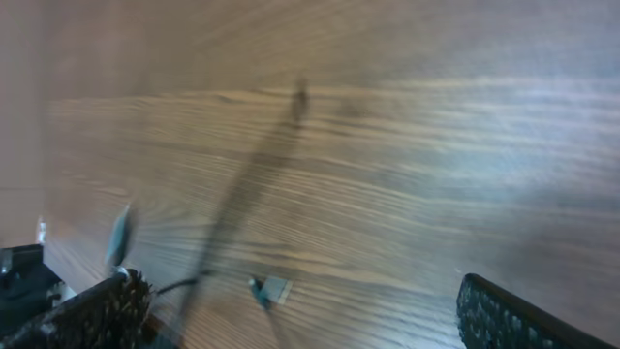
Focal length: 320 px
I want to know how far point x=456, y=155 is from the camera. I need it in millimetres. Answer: 233 millimeters.
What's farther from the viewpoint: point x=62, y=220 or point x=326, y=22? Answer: Point x=62, y=220.
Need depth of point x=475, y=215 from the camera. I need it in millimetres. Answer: 225 millimeters.
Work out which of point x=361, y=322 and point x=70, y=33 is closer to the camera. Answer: Point x=361, y=322.
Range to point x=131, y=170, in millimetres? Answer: 533 millimeters.
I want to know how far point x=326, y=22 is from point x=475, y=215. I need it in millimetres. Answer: 215 millimeters.
